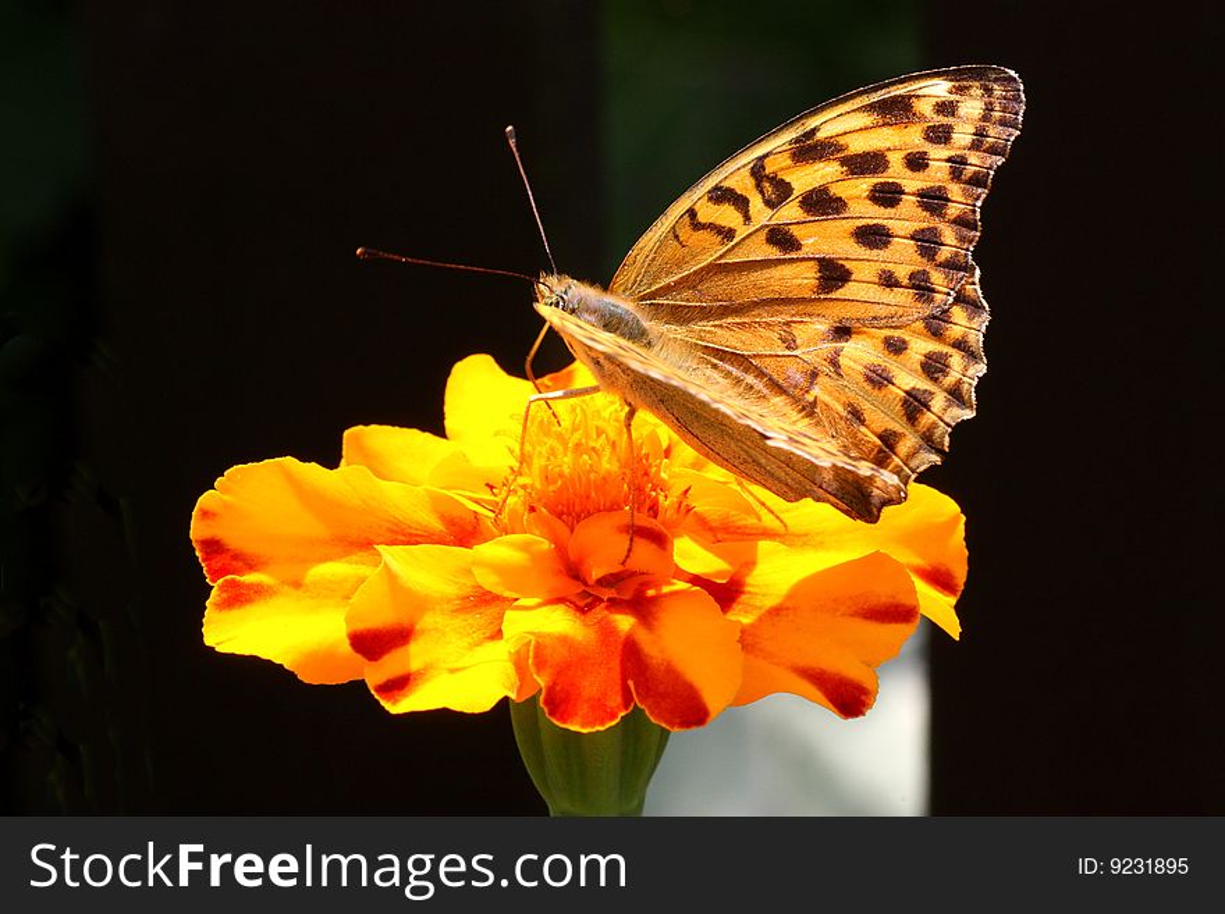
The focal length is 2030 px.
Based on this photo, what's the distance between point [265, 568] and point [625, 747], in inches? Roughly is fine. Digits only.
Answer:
1
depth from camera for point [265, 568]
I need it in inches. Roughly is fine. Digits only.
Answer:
6
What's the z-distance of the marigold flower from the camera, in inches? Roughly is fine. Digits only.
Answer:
6
